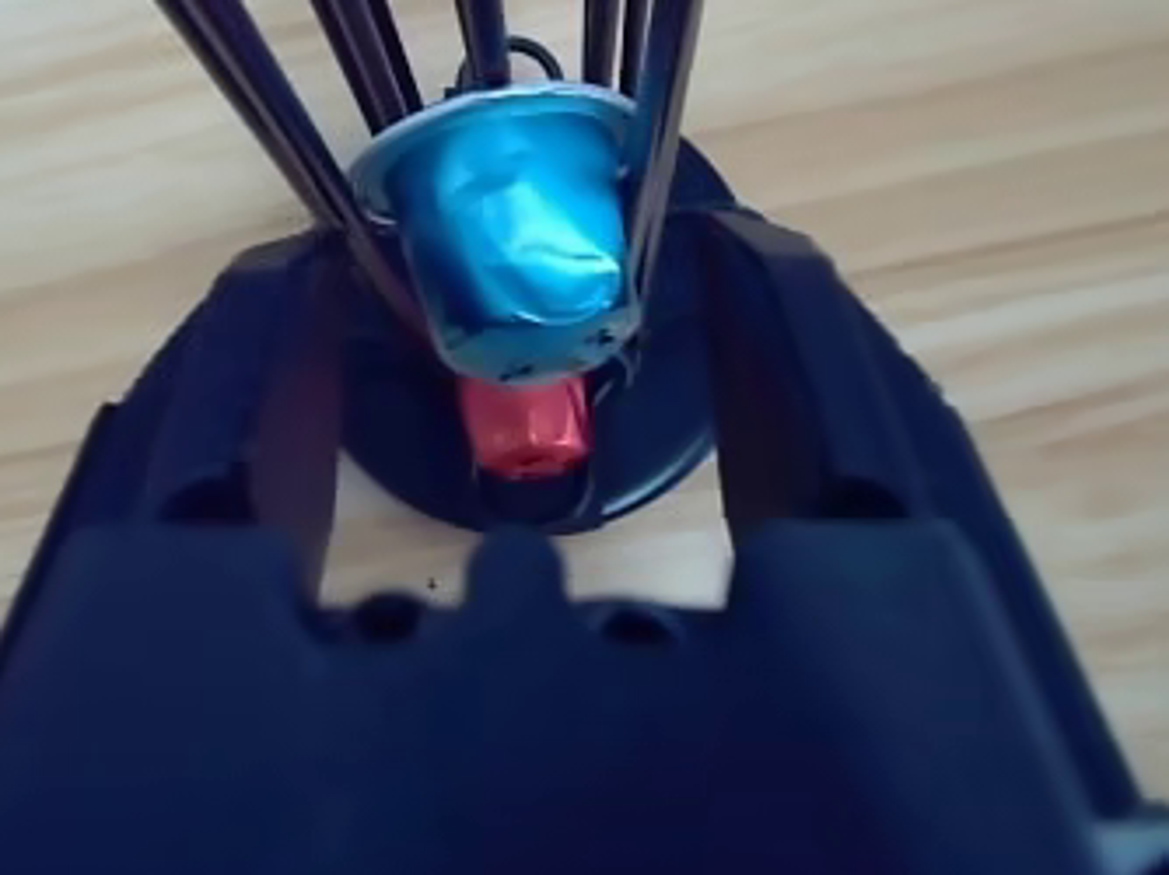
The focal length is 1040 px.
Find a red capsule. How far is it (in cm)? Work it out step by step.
Location: (519, 421)
Edge pixels: (463, 430), (589, 430)
Size in pixels = 589 - 463 = 126 px
Physical size ≈ 2.5 cm
Distance = focal length * physical size / size in pixels = 1040 * 2.5 / 126 = 20.6 cm
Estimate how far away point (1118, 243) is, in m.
0.25
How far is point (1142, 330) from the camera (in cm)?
24.4
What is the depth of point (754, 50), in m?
0.27
